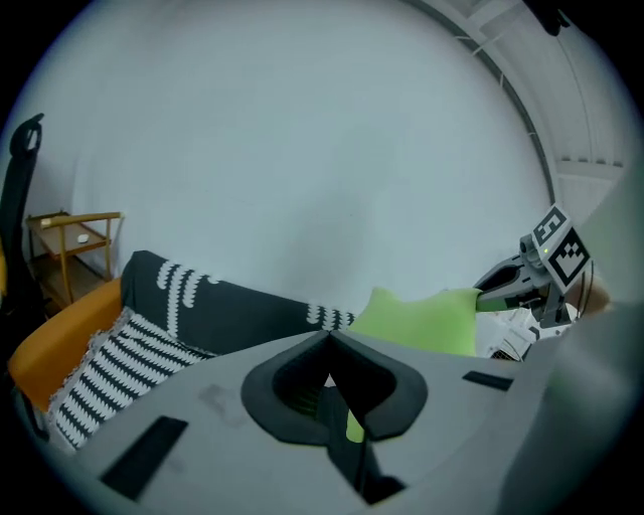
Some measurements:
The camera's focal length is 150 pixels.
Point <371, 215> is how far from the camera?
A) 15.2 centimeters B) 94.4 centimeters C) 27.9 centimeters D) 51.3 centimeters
D)
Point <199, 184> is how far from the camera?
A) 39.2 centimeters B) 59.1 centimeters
A)
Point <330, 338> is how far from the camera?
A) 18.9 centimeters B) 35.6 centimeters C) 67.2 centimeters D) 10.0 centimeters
D)
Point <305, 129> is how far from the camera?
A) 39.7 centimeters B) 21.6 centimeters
A)
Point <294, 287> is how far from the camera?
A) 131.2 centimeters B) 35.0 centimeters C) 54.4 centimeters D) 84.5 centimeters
C)
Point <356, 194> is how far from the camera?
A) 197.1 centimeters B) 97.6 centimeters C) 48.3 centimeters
C)
